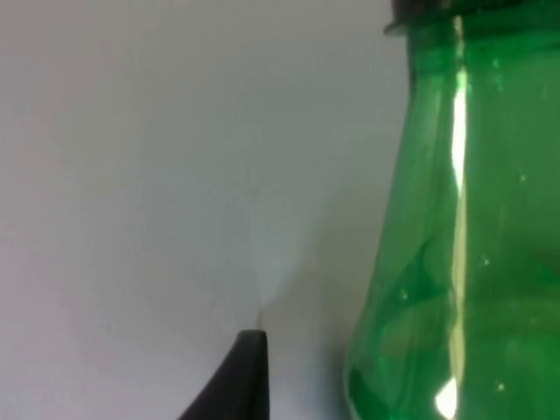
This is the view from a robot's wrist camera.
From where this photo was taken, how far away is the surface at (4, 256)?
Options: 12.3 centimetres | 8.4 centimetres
12.3 centimetres
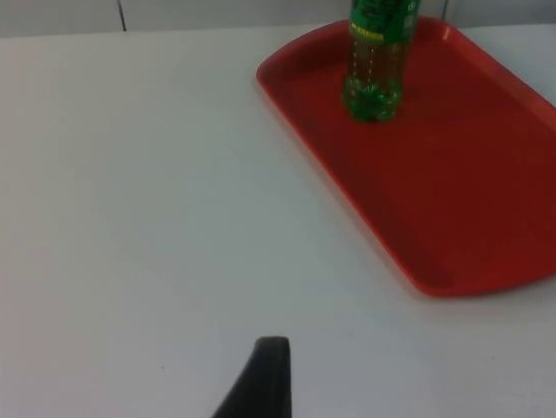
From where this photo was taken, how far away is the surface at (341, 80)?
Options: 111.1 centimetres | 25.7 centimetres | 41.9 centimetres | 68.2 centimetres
68.2 centimetres
